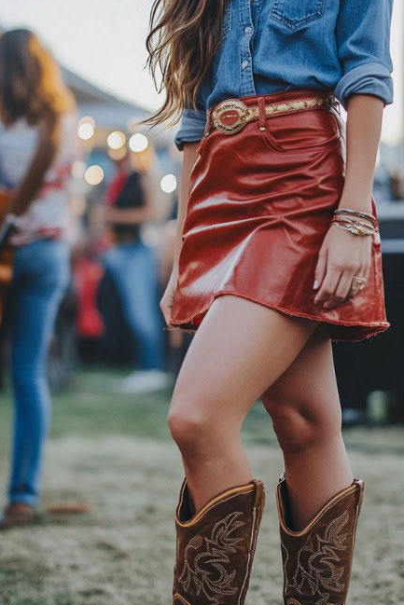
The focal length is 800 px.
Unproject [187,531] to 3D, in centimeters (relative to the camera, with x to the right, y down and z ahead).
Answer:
(-2, 37, 129)

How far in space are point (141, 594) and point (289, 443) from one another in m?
0.88

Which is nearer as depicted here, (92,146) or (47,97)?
(47,97)

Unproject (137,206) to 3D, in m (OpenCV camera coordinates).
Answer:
(-0.50, -0.75, 6.25)

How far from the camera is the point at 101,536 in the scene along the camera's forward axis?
8.40ft

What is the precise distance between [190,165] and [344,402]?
3.11 metres

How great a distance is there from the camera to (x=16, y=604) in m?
1.96

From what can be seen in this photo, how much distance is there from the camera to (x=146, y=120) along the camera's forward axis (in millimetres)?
1560

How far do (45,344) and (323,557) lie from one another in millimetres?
1777

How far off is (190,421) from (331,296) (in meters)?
0.29

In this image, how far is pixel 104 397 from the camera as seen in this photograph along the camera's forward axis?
5841 mm

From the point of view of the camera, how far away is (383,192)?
16.8ft

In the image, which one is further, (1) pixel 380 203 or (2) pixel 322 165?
(1) pixel 380 203

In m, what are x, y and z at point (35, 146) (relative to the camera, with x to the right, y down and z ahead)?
(-0.59, -0.55, 2.84)

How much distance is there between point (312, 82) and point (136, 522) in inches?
73.8

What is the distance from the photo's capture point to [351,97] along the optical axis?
1.25 metres

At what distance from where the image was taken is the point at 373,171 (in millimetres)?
1293

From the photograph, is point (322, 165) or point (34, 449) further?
point (34, 449)

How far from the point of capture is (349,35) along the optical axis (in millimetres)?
1292

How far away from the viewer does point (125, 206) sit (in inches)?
246

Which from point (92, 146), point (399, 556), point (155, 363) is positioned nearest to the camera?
point (399, 556)

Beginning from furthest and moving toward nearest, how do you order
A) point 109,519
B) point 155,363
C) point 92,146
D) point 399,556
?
point 92,146
point 155,363
point 109,519
point 399,556

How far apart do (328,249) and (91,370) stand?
648 centimetres
